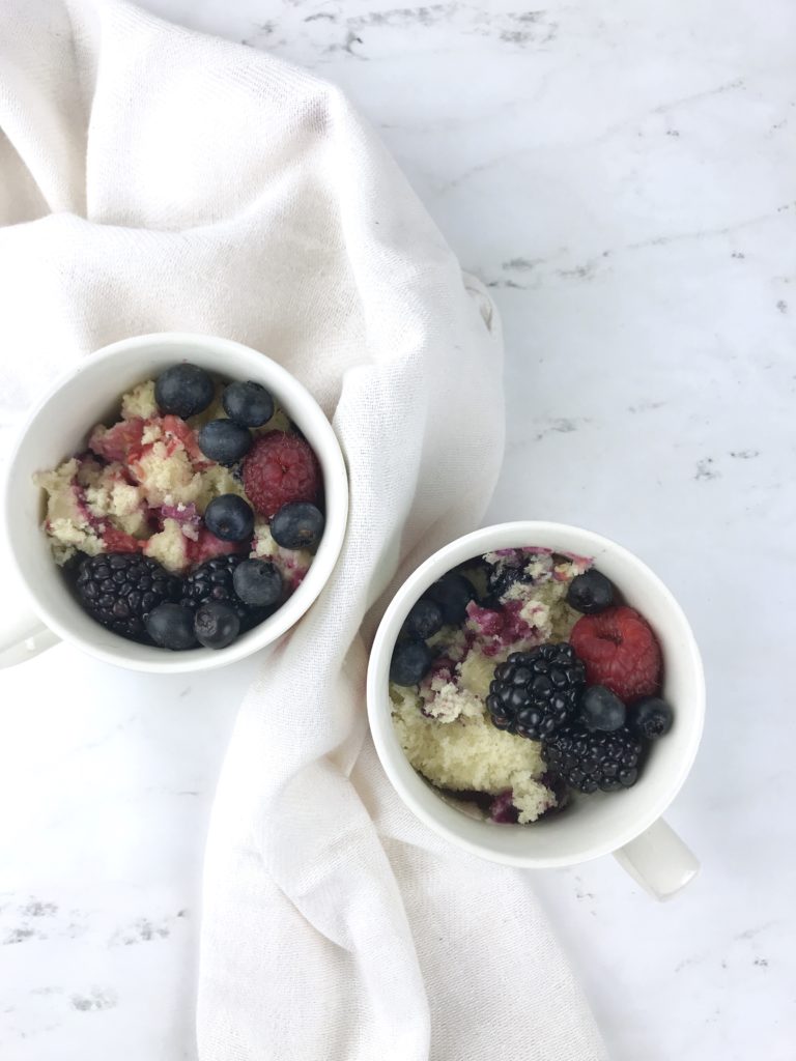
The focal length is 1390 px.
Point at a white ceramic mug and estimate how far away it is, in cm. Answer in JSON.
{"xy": [597, 810], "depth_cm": 38.4}
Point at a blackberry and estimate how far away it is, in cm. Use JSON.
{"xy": [124, 591], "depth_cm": 37.0}
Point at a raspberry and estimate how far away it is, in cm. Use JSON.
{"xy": [619, 653], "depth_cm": 37.3}
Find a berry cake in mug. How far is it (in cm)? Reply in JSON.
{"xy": [186, 511], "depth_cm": 37.9}
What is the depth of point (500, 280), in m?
0.447
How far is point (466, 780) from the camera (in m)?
0.392
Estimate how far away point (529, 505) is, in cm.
44.4
